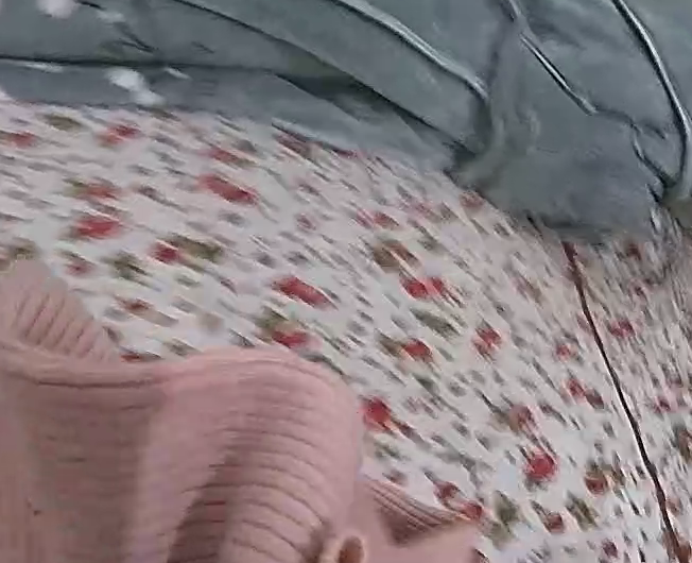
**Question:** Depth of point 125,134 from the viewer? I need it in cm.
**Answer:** 45.1 cm

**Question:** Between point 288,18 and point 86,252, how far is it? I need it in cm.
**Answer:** 24.4 cm

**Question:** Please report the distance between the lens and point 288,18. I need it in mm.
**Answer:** 473 mm

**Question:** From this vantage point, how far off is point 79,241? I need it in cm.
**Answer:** 35.7 cm

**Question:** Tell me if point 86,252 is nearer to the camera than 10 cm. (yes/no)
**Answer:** No

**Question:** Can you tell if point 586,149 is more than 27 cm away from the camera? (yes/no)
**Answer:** Yes

